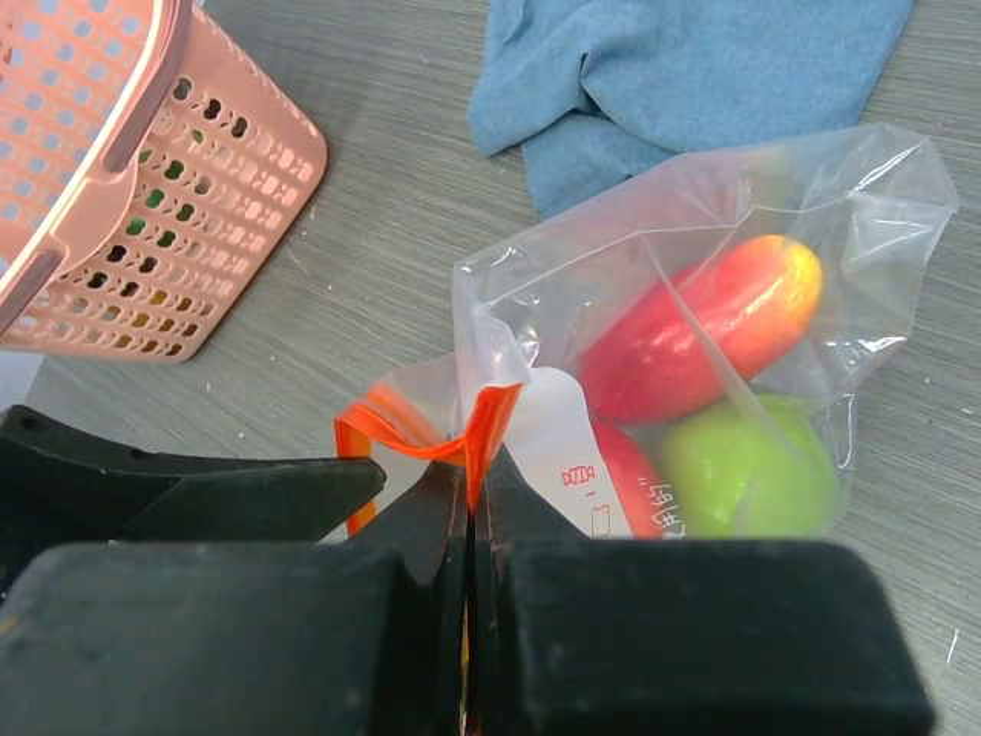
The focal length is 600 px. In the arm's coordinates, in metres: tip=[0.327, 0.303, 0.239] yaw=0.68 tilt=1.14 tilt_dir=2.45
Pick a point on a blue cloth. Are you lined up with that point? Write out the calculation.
Blue cloth: at (604, 88)
Where the gripper would land if it went straight down: (629, 486)
Offset right in the image ≈ 0.009 m (as if seen from straight overhead; perspective puts the point's pixel left of the landing spot)
Offset up in the image ≈ 0.221 m
Image right, in the arm's axes = (cos(yaw), sin(yaw)) = (cos(0.68), sin(0.68)) = (0.778, 0.629)
Image up, in the arm's axes = (-sin(yaw), cos(yaw)) = (-0.629, 0.778)
Move = offset right × image right + offset up × image up = 0.009 × (0.778, 0.629) + 0.221 × (-0.629, 0.778) = (-0.132, 0.178) m
New position = tip + move = (0.327, 0.303) + (-0.132, 0.178) = (0.195, 0.481) m
Length of the move = √((-0.132)² + 0.178²) = 0.222 m
Lined up (within 0.02 m)? 0.222 ≥ 0.02, so no
